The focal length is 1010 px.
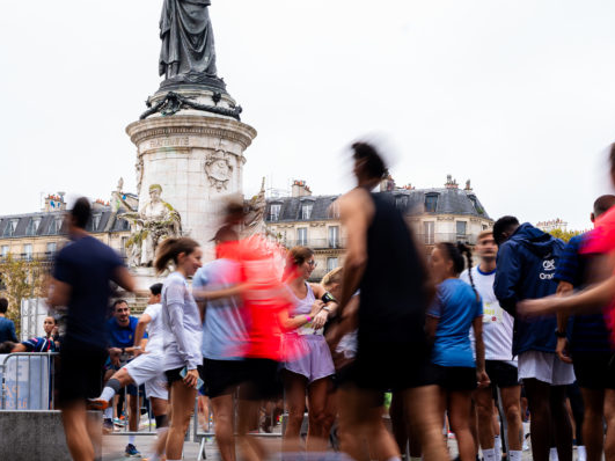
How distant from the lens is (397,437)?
8.74m

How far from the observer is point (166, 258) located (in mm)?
7194

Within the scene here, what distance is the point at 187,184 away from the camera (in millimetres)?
26580

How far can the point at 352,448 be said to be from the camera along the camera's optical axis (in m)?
5.30

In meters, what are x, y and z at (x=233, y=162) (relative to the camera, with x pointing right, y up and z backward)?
(-2.01, 1.84, -27.25)

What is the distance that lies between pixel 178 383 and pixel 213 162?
18.8 meters

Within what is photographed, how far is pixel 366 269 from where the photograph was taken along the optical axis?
16.5 ft

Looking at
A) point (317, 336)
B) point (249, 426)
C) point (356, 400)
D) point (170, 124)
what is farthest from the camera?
point (170, 124)

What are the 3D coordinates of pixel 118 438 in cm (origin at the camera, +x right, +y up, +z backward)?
(-227, -250, -1190)

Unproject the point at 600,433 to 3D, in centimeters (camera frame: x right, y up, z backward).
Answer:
(206, -144, -728)

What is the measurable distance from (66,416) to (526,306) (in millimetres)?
3330

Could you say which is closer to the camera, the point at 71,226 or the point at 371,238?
the point at 371,238

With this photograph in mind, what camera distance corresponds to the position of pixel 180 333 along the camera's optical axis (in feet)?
27.5

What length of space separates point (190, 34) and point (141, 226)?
5.68 m

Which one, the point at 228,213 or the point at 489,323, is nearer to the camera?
the point at 228,213

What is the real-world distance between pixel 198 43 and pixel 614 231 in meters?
24.6

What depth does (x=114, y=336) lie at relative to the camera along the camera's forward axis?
13.4 meters

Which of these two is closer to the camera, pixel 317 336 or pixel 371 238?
pixel 371 238

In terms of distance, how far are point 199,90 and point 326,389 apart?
20.0 m

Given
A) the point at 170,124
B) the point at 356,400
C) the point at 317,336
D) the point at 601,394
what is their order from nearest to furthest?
the point at 356,400 → the point at 601,394 → the point at 317,336 → the point at 170,124

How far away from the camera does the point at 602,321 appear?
6.85 meters

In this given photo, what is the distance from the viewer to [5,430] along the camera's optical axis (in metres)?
9.86

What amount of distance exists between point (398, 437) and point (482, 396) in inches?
33.6
